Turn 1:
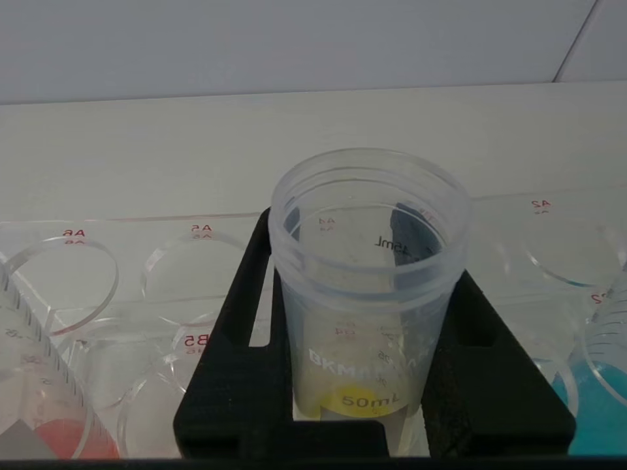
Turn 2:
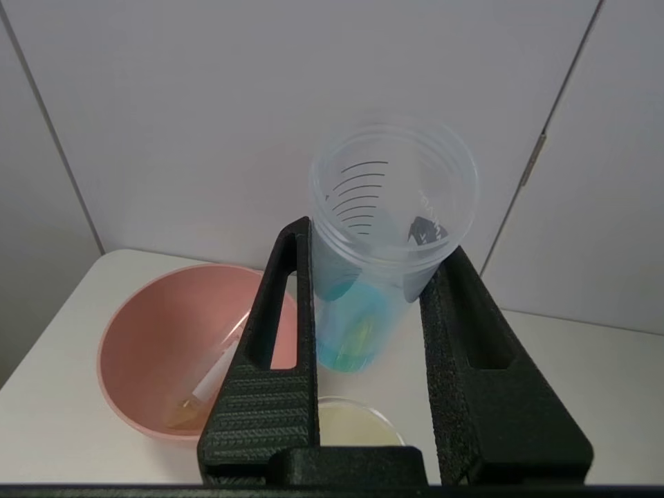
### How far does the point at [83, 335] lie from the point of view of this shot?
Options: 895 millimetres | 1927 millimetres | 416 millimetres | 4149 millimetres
416 millimetres

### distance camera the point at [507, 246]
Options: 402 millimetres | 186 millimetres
402 millimetres

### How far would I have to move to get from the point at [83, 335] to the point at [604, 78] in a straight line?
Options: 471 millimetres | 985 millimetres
471 millimetres

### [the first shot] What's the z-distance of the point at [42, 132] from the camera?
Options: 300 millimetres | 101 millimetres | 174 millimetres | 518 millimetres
300 millimetres

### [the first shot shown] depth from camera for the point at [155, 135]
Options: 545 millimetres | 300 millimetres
300 millimetres

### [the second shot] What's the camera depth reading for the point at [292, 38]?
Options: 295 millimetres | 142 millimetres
295 millimetres

